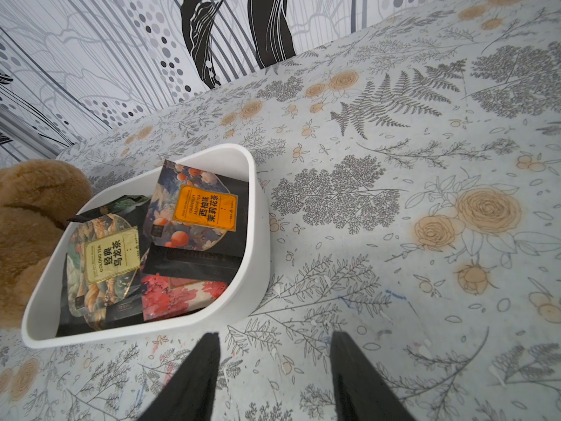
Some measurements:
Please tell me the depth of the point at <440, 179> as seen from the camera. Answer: Looks like 8.3 inches.
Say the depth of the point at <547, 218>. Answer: The camera is 6.7 inches from the point at <547, 218>.
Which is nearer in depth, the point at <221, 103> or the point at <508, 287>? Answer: The point at <508, 287> is closer.
